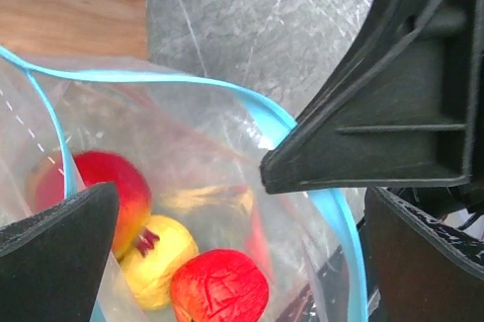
<question>Is the yellow fruit seen at (149, 265) leftward or rightward of the gripper?</question>
<answer>left</answer>
<question>How much more must the gripper move forward for its fingers to be level with the yellow fruit seen at (149, 265)?</question>
<answer>0.039 metres</answer>
